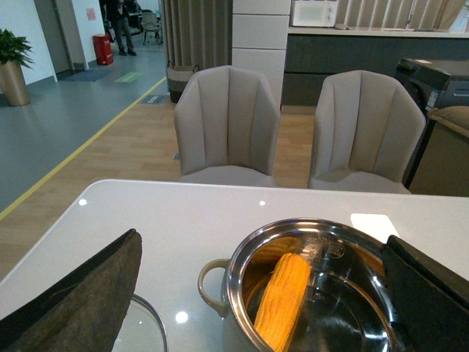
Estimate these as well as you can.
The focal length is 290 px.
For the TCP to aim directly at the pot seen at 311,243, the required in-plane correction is 10.9 cm right and 23.1 cm down.
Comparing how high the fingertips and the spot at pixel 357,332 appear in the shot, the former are higher.
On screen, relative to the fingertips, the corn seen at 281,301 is lower.
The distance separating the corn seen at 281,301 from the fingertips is 31.1 cm.
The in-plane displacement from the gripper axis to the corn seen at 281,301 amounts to 5.4 cm right and 25.5 cm down.
